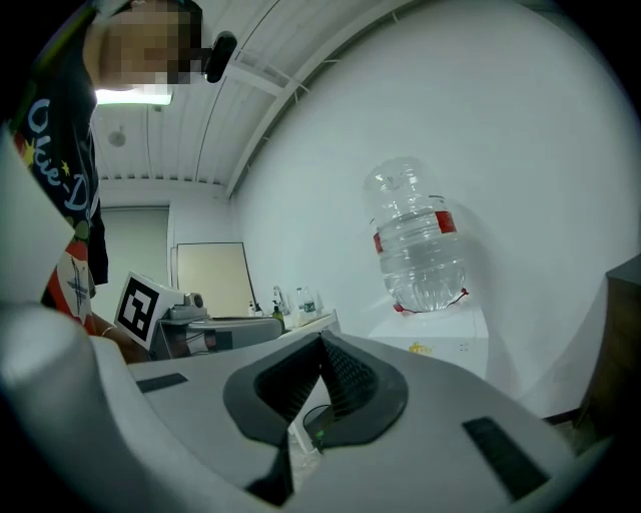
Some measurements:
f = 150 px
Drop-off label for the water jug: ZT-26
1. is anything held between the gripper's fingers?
nothing that I can see
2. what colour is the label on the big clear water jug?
red
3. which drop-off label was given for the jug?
ZT-26
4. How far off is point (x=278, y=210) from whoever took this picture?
1256 millimeters.
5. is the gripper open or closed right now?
partly open
